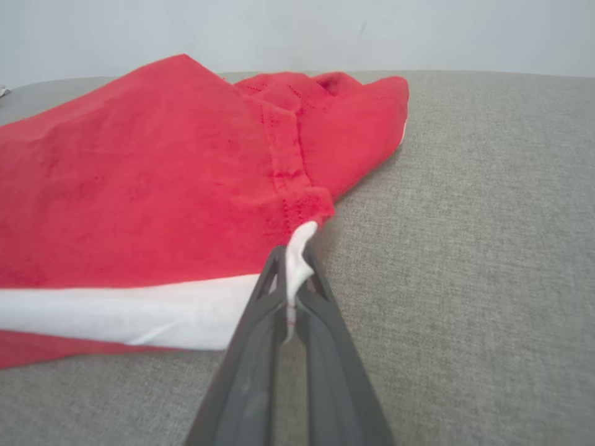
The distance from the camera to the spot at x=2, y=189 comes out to 149 mm.
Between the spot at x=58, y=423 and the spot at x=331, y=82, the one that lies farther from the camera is the spot at x=331, y=82.
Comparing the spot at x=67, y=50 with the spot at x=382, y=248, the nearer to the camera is the spot at x=382, y=248.
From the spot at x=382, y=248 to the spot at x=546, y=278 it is 66 mm.
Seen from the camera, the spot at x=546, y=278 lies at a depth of 116 mm.
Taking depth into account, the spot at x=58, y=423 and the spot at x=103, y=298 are 50 mm apart.
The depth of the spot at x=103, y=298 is 124 mm.
